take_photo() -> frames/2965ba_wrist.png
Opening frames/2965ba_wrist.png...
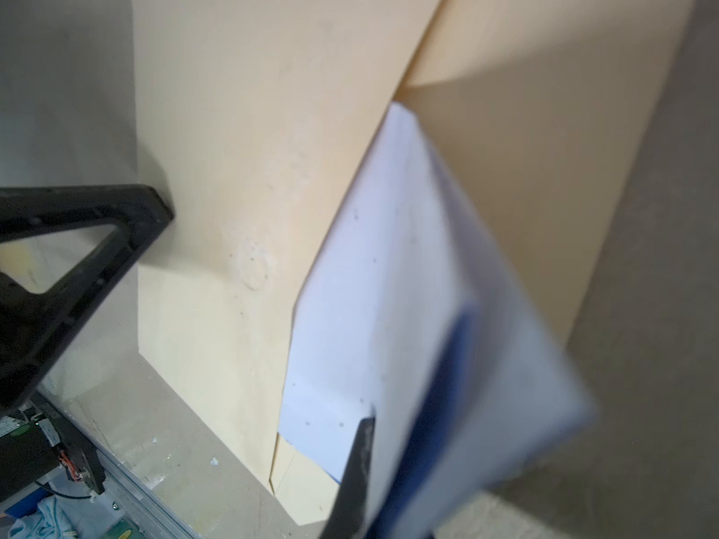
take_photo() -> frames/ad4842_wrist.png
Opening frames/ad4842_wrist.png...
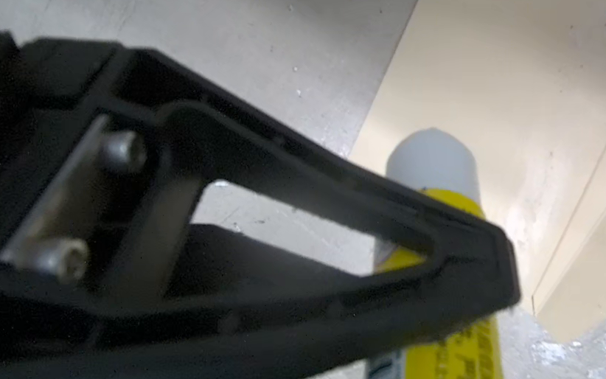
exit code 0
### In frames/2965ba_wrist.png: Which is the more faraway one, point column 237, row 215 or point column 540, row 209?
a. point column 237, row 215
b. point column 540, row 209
a.

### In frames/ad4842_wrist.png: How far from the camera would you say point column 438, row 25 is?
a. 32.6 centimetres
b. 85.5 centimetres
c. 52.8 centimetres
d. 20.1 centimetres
d.

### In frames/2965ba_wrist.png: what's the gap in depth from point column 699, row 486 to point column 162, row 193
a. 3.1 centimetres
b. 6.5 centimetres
b.

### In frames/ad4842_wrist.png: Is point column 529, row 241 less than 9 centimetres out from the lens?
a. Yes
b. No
b.

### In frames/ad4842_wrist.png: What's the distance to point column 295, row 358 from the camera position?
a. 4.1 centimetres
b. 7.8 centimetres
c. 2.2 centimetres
b.

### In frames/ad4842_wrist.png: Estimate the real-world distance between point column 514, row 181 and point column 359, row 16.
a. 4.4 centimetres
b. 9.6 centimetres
b.

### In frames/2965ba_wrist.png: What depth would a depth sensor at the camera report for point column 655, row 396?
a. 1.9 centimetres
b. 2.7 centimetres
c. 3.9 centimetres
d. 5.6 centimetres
d.

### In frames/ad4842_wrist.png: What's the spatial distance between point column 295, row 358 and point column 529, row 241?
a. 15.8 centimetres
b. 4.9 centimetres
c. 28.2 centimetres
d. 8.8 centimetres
a.

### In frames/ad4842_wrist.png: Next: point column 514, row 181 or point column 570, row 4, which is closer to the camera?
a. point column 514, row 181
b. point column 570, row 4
b.

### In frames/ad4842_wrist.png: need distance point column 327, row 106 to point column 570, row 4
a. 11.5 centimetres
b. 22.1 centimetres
a.

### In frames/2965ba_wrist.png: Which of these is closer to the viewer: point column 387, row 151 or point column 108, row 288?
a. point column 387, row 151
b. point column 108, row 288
a.

